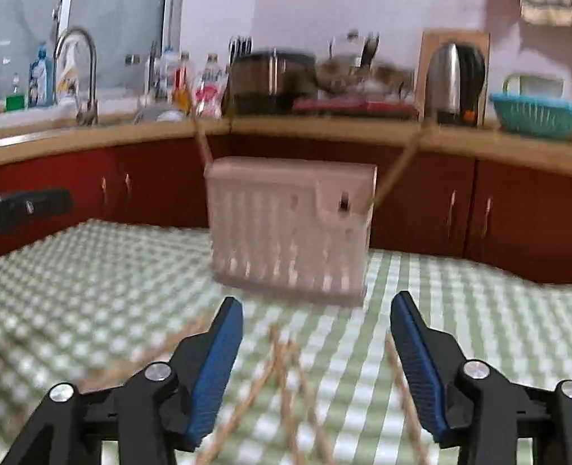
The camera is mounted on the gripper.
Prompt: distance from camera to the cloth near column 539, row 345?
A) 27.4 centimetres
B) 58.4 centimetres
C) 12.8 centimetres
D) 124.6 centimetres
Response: A

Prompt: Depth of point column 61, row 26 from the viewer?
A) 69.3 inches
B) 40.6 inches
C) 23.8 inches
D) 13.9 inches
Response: B

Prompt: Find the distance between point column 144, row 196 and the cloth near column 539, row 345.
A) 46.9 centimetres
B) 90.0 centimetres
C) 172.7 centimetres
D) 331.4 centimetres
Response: B

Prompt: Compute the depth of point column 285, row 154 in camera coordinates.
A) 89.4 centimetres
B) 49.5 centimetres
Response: A

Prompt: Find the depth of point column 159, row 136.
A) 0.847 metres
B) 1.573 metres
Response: A

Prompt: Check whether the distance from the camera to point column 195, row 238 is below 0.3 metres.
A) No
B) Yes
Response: A

